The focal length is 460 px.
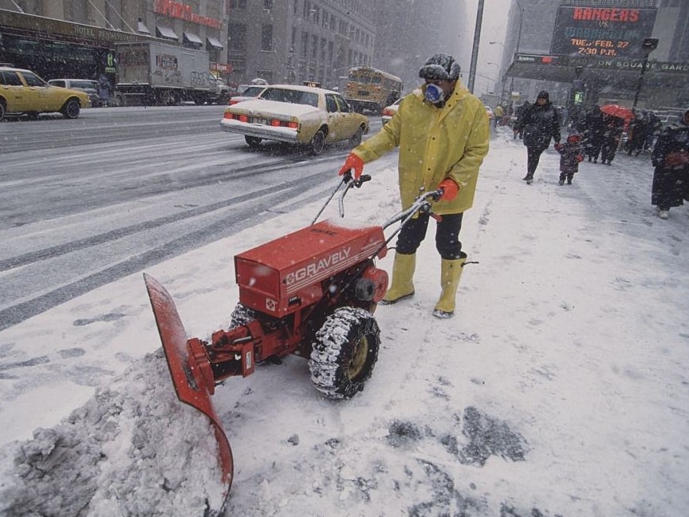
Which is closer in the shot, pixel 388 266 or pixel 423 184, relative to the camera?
pixel 423 184

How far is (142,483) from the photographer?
1.87 metres

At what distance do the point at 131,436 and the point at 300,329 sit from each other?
102 centimetres

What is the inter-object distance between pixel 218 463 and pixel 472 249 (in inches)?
174

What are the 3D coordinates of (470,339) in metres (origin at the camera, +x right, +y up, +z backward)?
(0.99, -0.63, -3.64)

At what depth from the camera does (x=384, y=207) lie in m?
7.19

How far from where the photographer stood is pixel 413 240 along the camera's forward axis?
157 inches

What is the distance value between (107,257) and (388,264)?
114 inches

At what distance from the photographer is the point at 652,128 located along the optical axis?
18328 mm

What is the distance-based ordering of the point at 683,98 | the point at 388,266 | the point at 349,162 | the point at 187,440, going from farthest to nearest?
the point at 683,98
the point at 388,266
the point at 349,162
the point at 187,440

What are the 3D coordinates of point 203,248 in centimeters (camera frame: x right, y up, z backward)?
(-153, 11, -505)

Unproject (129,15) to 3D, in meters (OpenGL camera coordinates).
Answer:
(-16.26, 18.37, -35.04)

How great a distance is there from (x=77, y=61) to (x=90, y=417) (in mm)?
35241

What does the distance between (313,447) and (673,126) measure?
8.38 meters

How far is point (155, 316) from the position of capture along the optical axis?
2.00 metres

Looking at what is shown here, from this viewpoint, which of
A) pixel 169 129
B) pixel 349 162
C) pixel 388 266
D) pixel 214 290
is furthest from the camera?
pixel 169 129

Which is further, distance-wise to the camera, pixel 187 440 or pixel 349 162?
pixel 349 162

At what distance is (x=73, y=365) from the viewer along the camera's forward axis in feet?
9.35

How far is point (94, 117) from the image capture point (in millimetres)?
18559

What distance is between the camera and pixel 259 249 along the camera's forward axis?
8.42 feet

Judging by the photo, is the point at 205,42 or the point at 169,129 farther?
the point at 205,42

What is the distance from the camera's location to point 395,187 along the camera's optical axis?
8.71m

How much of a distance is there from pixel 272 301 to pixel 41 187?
641 centimetres
